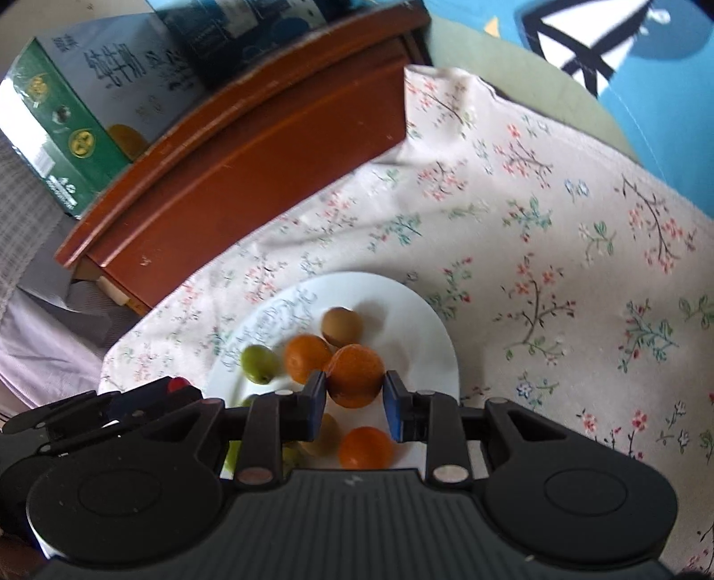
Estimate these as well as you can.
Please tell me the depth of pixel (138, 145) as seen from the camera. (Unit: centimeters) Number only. 26.0
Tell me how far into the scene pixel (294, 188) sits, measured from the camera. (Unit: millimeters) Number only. 342
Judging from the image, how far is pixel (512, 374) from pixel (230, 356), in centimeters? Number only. 22.0
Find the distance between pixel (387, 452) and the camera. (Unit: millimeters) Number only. 163
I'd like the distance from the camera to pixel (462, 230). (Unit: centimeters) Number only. 25.0
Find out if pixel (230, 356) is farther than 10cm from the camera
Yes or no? Yes
